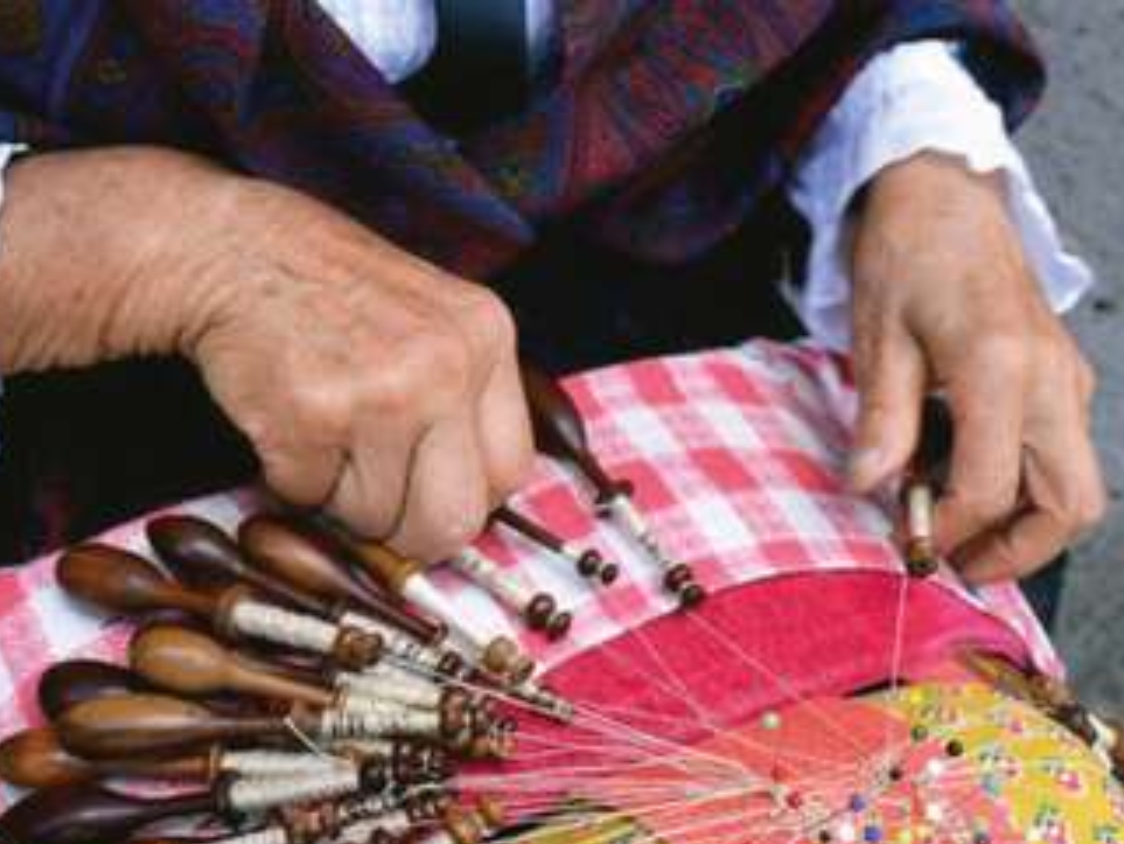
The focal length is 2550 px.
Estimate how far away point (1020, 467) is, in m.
1.076
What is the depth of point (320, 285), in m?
0.920
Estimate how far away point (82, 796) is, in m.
0.866
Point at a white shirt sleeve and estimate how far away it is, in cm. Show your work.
Pixel: (894, 134)
Opposite edges: (793, 204), (1017, 152)
Size in pixels = √((1017 - 793)² + (204 - 152)²) = 230 px
Actual size ≈ 10.2 cm
Distance from the camera = focal length × actual size / size in pixels = 2550 × 10.2 / 230 = 113.1 cm
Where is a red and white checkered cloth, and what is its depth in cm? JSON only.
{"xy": [8, 628], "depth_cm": 91.6}
